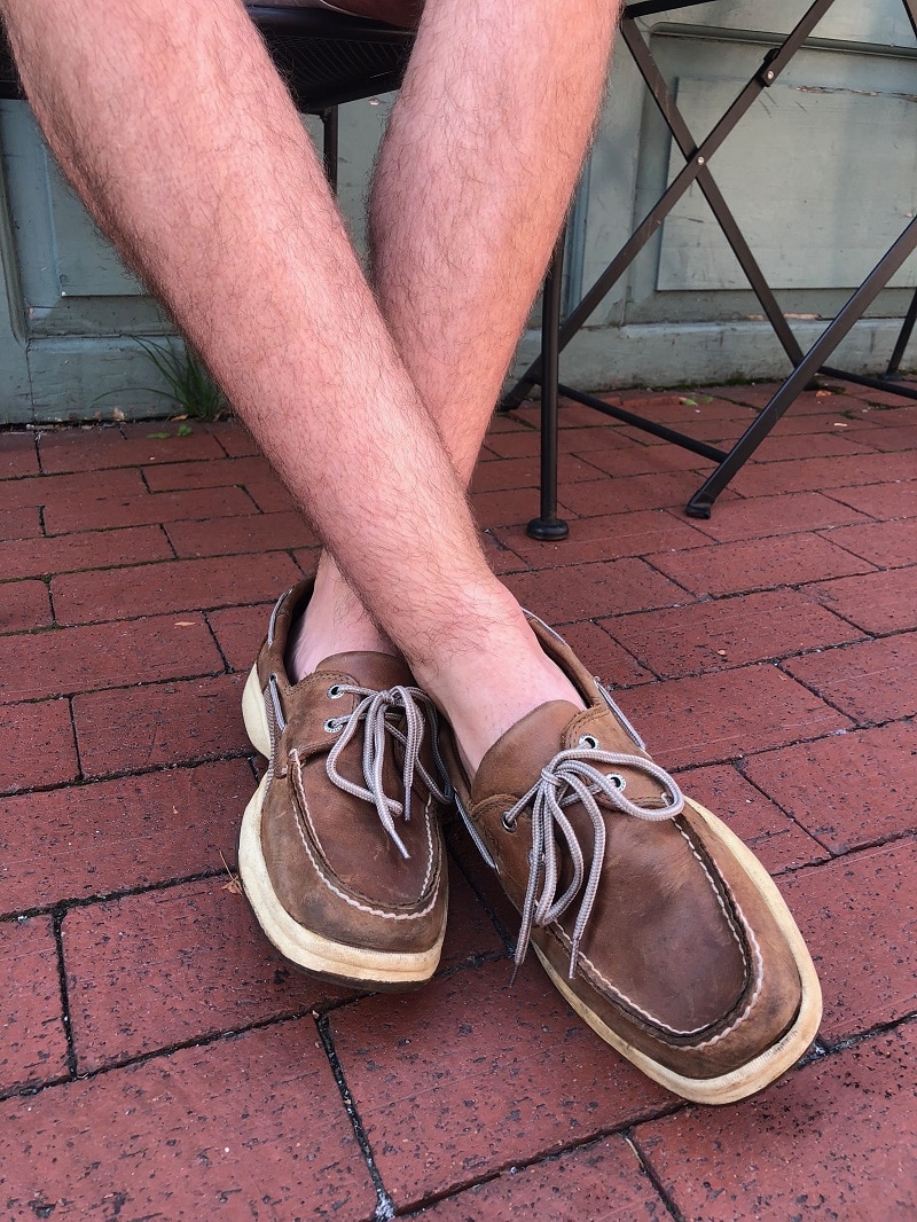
The brown leather boat shoe located at [641, 899] sits 24.3 inches from the camera.
The breadth of the brown leather boat shoe located at [641, 899] is about 3.9 inches.
Looking through the camera, the chair leg located at [549, 400] is about 44.8 inches away.
Measured from the camera, the white rubber sole located at [285, 924] is 25.0 inches away.
